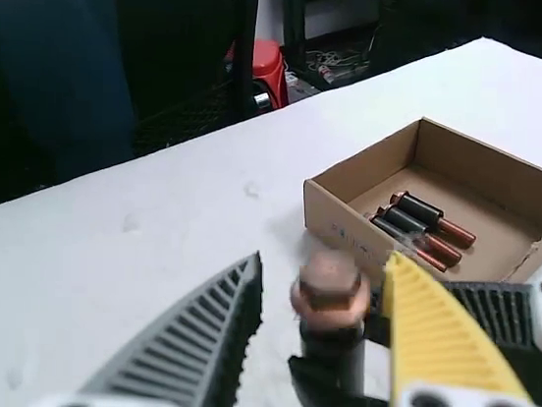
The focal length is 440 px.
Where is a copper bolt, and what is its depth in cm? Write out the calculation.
Position in the image: (329, 296)
Edge pixels: (298, 315), (359, 271)
Size in pixels = √((359 - 298)² + (315 - 271)²) = 75 px
Actual size ≈ 2.3 cm
Distance from the camera = focal length · actual size / size in pixels = 440 · 2.3 / 75 = 13.5 cm
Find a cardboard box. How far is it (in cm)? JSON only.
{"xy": [519, 207], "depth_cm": 45.2}
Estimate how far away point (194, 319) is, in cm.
9.2
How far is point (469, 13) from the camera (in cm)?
177.2
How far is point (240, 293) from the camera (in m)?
0.103
